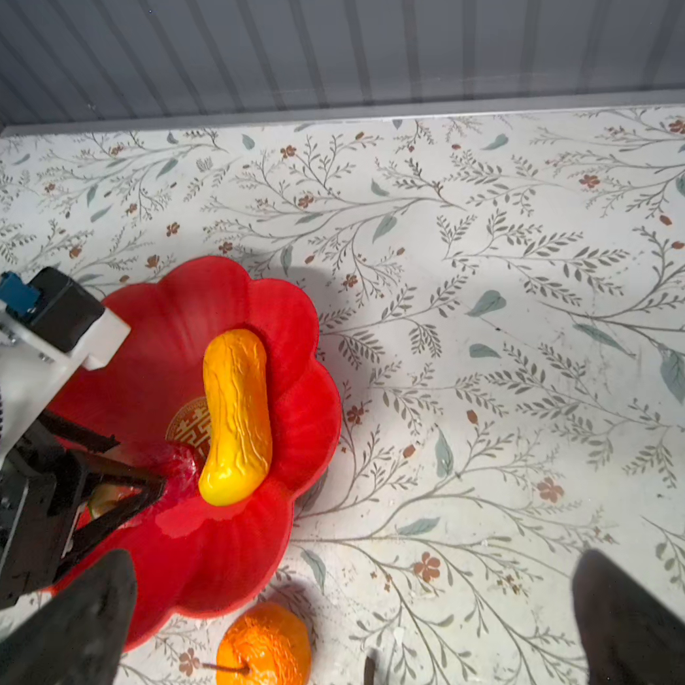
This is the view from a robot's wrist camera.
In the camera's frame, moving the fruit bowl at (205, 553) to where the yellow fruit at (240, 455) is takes 2.5 centimeters right, 6.3 centimeters up and 0.6 centimeters back.
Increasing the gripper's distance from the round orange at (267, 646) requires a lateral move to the right.
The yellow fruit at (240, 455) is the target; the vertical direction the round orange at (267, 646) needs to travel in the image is up.
